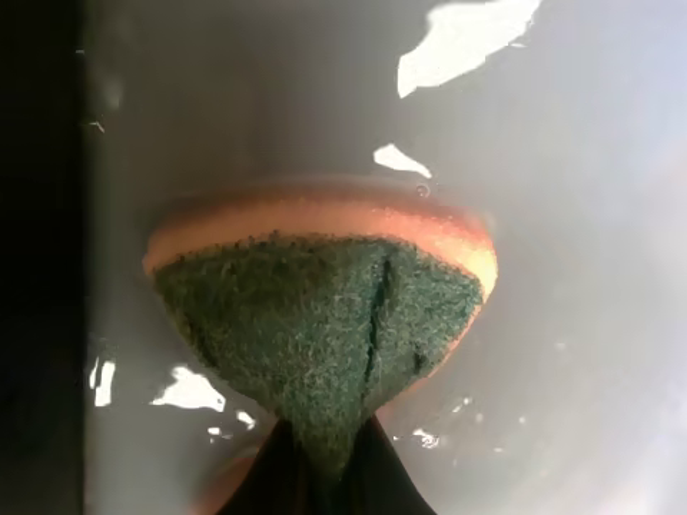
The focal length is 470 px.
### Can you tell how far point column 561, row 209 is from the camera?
approximately 3.4in

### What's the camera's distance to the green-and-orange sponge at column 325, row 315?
approximately 2.9in

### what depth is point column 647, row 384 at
approximately 4.0in

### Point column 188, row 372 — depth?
approximately 3.7in

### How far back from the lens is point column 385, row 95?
approximately 3.1in

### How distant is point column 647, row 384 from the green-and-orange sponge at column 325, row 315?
approximately 3.0in

